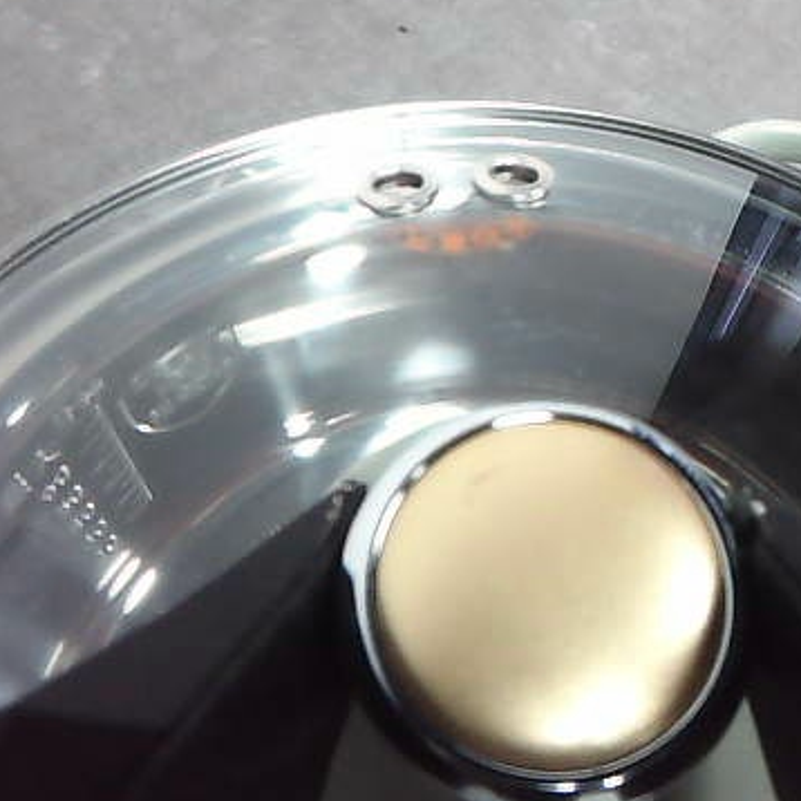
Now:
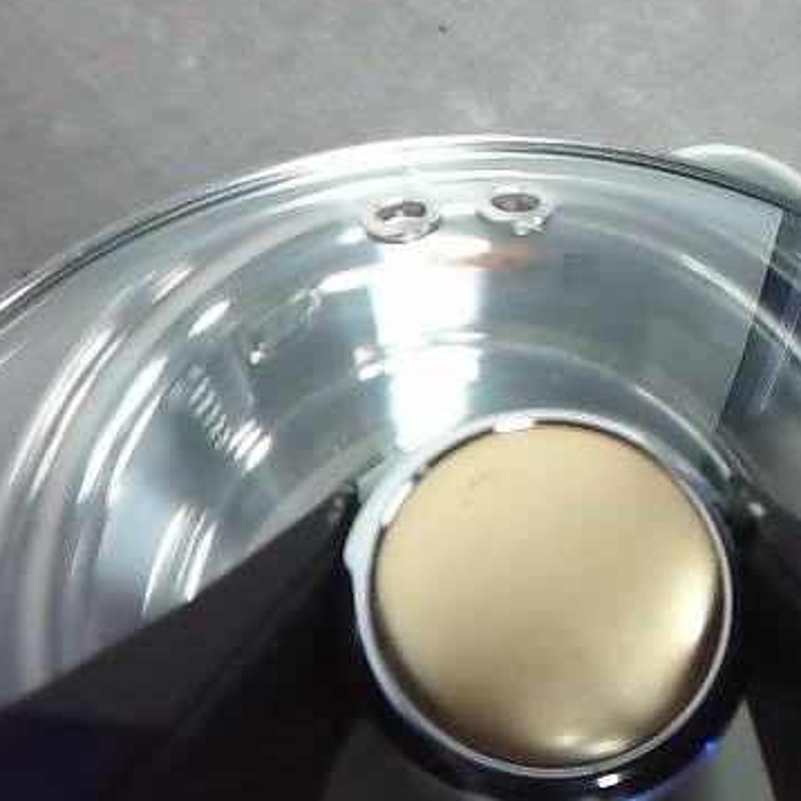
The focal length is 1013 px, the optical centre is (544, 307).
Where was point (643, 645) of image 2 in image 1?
moved
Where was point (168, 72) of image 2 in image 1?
[66, 87]
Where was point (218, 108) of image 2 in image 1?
[127, 128]
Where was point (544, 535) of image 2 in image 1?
moved
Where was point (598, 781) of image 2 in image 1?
moved
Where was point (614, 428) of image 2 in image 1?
moved
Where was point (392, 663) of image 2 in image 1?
moved
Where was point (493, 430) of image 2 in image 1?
moved
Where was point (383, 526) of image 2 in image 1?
moved
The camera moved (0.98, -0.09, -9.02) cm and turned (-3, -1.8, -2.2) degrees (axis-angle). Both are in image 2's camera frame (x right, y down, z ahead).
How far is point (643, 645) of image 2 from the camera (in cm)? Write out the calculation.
Same point in image 1: it moved, so can't triangulate
Estimated depth ≈ 9.8 cm
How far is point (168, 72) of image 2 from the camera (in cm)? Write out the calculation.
Same point in image 1: (66, 87)
Lens distortion: small
With the camera's turn undone = (66, 87) rotated by (3, 1.8, 2.2) degrees = (108, 17)
Parallax in x = 108 - 168 = -60 px
Pixels from centre = 108 - 544 = -436 px
Depth = (focal length · move right - pixels from centre · move ahead) / parallax = (1013 · 0.98 - (-436) · (-9.02)) / (-60) = (992.74 - 3932.72) / (-60) = -2939.98 / (-60) = 49.0 cm
